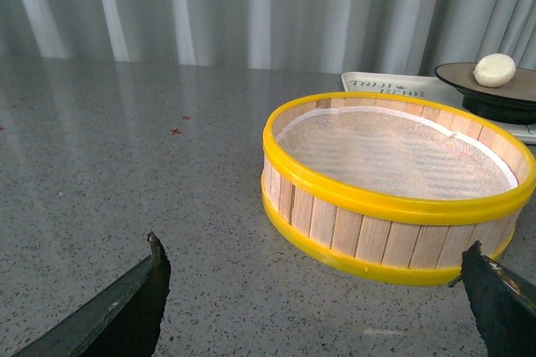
- Tell me how far the end effector's fingertips are from the yellow-rimmed steamer basket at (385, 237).
1: 31.0 centimetres
2: 20.1 centimetres
3: 47.7 centimetres
4: 13.1 centimetres
- 4: 13.1 centimetres
